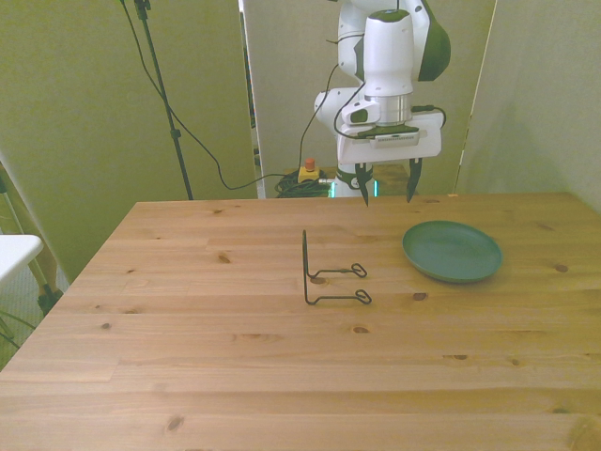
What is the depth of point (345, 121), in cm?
67.3
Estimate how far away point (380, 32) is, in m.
0.600
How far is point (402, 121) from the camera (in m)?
0.661
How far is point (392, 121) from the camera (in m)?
0.658
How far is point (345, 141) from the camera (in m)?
0.697
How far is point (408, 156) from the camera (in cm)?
71.4
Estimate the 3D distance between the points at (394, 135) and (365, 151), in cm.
6.1
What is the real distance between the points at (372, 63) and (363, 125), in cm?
10.4
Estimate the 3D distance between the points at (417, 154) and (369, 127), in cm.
11.3
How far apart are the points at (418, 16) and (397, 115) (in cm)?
23.7
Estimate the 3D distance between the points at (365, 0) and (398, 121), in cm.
33.3
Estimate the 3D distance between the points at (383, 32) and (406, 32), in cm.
3.7
